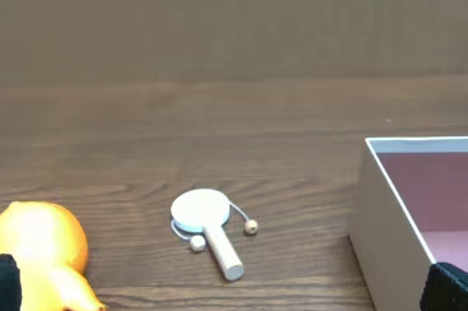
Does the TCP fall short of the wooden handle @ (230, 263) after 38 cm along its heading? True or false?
False.
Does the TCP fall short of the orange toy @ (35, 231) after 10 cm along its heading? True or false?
True.
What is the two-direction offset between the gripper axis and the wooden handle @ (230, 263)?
0.003 m to the right, then 0.142 m down.
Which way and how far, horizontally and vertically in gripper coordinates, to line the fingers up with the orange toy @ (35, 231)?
0.122 m to the left, then 0.102 m down.
